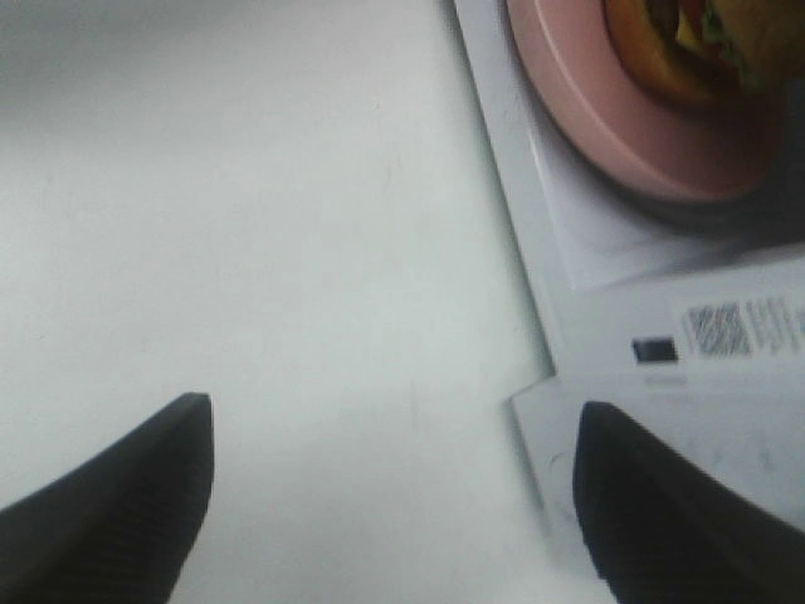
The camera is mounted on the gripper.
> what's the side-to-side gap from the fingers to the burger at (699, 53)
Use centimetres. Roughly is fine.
Just about 15 cm right.
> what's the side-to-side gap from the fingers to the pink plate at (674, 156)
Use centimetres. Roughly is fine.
Just about 14 cm right.
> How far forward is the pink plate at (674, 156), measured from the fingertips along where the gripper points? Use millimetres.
220 mm in the pointing direction.
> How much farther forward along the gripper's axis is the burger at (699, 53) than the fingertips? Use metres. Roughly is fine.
Estimated 0.23 m.
